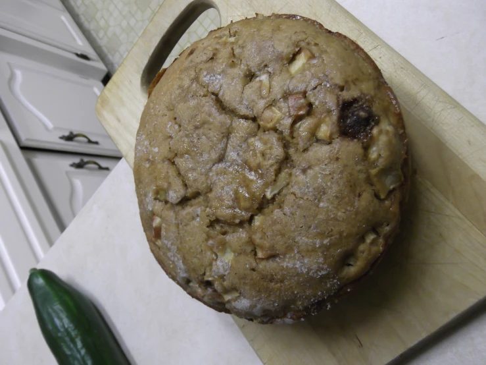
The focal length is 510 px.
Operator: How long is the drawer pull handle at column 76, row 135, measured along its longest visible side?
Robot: 0.10 m or so.
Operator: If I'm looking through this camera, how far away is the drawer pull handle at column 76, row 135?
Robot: The camera is 1.30 m from the drawer pull handle at column 76, row 135.
